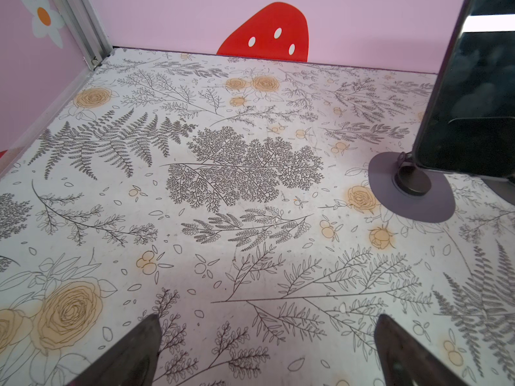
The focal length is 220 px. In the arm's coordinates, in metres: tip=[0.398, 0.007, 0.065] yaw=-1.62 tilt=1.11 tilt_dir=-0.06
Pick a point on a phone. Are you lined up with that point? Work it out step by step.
Phone: pixel (503, 91)
Where the gripper would land if lowered vertically: (265, 343)
Offset right in the picture ≈ 0.149 m
Offset up in the picture ≈ 0.117 m
Picture right, in the arm's axes = (cos(yaw), sin(yaw)) = (cos(-1.62), sin(-1.62)) = (-0.049, -0.999)
Picture up, in the arm's axes = (-sin(yaw), cos(yaw)) = (0.999, -0.049)
Move = offset right × picture right + offset up × picture up = 0.149 × (-0.049, -0.999) + 0.117 × (0.999, -0.049) = (0.110, -0.155) m
Goal = tip + move = (0.398, 0.007) + (0.110, -0.155) = (0.508, -0.148) m
Distance to move = √(0.110² + (-0.155)²) = 0.190 m
Lined up (within 0.02 m)? 0.190 ≥ 0.02, so no
